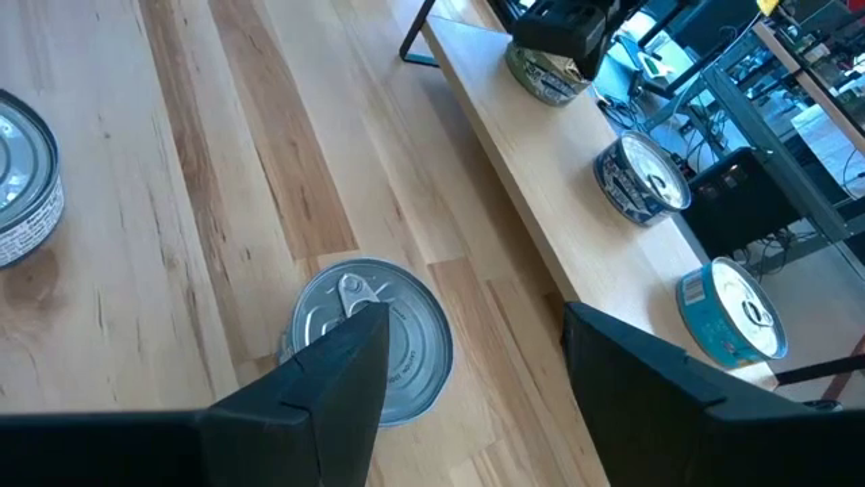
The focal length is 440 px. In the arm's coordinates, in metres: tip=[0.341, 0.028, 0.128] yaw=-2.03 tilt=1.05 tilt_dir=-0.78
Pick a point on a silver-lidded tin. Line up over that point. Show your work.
Silver-lidded tin: pixel (31, 190)
Where the gripper would land: (322, 430)
Offset right in the image ≈ -0.138 m
Offset up in the image ≈ 0.069 m
Image right, in the arm's axes = (cos(yaw), sin(yaw)) = (cos(-2.03), sin(-2.03)) = (-0.443, -0.896)
Image up, in the arm's axes = (-sin(yaw), cos(yaw)) = (0.896, -0.443)
Move = offset right · image right + offset up · image up = -0.138 · (-0.443, -0.896) + 0.069 · (0.896, -0.443) = (0.123, 0.093) m
Target = tip + move = (0.341, 0.028) + (0.123, 0.093) = (0.464, 0.121) m
Length of the move = √(0.123² + 0.093²) = 0.154 m
Already lined up (within 0.02 m)? 0.154 ≥ 0.02, so no
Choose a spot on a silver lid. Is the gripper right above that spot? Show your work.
Silver lid: pixel (653, 167)
Where the gripper would land: (322, 430)
Offset right in the image ≈ 0.242 m
Offset up in the image ≈ 0.232 m
Image right, in the arm's axes = (cos(yaw), sin(yaw)) = (cos(-2.03), sin(-2.03)) = (-0.443, -0.896)
Image up, in the arm's axes = (-sin(yaw), cos(yaw)) = (0.896, -0.443)
Move = offset right · image right + offset up · image up = 0.242 · (-0.443, -0.896) + 0.232 · (0.896, -0.443) = (0.101, -0.320) m
Target = tip + move = (0.341, 0.028) + (0.101, -0.320) = (0.442, -0.292) m
Length of the move = √(0.101² + (-0.320)²) = 0.336 m
Lined up (within 0.02 m)? 0.336 ≥ 0.02, so no
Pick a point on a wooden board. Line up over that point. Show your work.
Wooden board: pixel (619, 263)
Where the gripper would land: (322, 430)
Offset right in the image ≈ 0.204 m
Offset up in the image ≈ 0.136 m
Image right, in the arm's axes = (cos(yaw), sin(yaw)) = (cos(-2.03), sin(-2.03)) = (-0.443, -0.896)
Image up, in the arm's axes = (-sin(yaw), cos(yaw)) = (0.896, -0.443)
Move = offset right · image right + offset up · image up = 0.204 · (-0.443, -0.896) + 0.136 · (0.896, -0.443) = (0.031, -0.243) m
Target = tip + move = (0.341, 0.028) + (0.031, -0.243) = (0.372, -0.215) m
Length of the move = √(0.031² + (-0.243)²) = 0.245 m
Already lined up (within 0.02 m)? 0.245 ≥ 0.02, so no
